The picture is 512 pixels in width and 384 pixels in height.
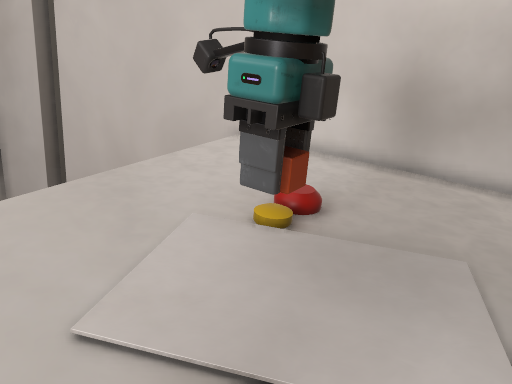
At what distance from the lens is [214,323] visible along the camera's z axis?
371mm

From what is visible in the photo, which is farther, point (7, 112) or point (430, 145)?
point (7, 112)

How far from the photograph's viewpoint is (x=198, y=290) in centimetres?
41.6

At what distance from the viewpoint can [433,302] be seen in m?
0.432

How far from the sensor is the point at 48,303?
392 millimetres

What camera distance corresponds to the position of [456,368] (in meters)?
0.345

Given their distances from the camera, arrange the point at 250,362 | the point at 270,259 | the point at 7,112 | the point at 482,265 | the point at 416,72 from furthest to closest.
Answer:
the point at 7,112
the point at 416,72
the point at 482,265
the point at 270,259
the point at 250,362

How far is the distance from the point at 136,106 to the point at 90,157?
26.5cm

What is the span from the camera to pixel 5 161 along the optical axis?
1.592 meters

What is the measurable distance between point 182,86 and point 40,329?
2.708 feet

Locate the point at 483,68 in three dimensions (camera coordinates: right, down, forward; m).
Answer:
(0.385, -0.209, 0.758)

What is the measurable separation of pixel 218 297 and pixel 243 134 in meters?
0.149

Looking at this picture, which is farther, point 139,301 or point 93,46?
point 93,46

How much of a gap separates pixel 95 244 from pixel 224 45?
64.8 cm

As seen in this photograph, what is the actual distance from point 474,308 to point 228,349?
245 mm

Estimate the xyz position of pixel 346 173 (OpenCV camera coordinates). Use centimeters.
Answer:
(16.7, -3.4, 82.6)

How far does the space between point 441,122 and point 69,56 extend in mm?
1019

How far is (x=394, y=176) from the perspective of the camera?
0.833 m

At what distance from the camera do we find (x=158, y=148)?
1.193 m

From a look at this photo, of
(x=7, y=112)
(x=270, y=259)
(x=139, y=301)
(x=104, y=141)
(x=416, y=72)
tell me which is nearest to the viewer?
(x=139, y=301)

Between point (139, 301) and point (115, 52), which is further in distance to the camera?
point (115, 52)

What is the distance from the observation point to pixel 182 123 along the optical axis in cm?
112.8

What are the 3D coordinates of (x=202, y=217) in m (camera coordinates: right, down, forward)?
(-0.069, 0.033, 0.576)
